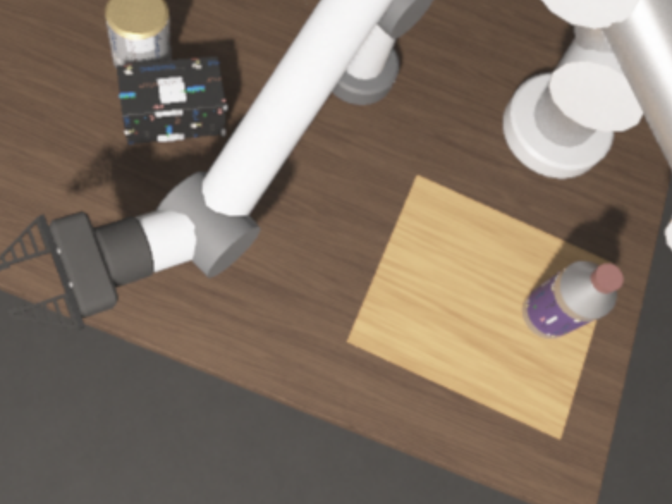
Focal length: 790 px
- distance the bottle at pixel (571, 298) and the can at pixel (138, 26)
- 587 mm
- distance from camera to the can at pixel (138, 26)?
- 913 mm
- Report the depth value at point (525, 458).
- 941 mm
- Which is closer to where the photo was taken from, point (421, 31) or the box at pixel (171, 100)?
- The box at pixel (171, 100)
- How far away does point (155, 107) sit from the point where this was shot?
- 921 mm
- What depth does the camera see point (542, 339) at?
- 991 mm
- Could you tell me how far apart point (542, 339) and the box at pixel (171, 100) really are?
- 541 mm
